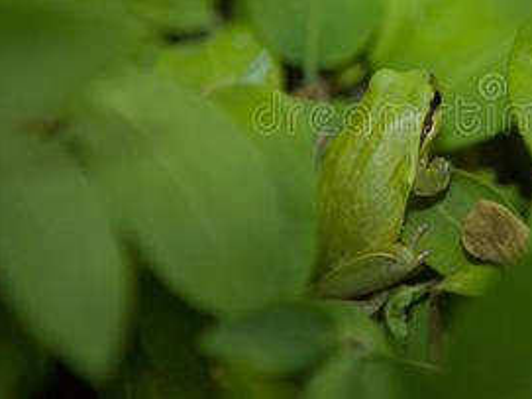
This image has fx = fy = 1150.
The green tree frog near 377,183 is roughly 20 mm across.
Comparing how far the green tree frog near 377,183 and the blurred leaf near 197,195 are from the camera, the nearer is the blurred leaf.
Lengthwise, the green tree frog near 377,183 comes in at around 39 mm.
